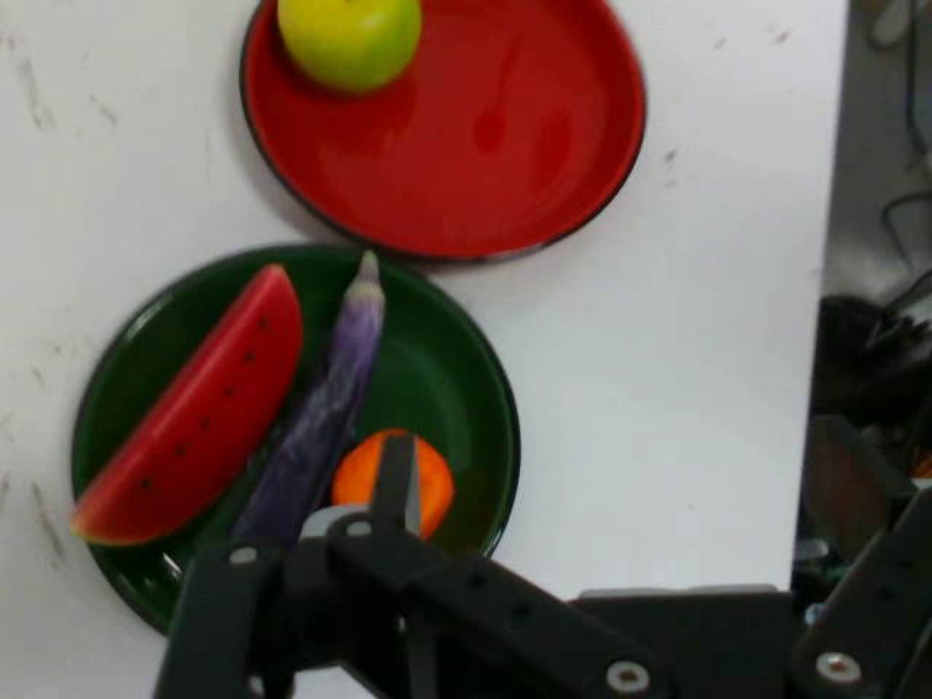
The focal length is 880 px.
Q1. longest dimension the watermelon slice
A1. approximately 5.6 inches

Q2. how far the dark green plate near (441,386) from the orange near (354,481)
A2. approximately 3.3 inches

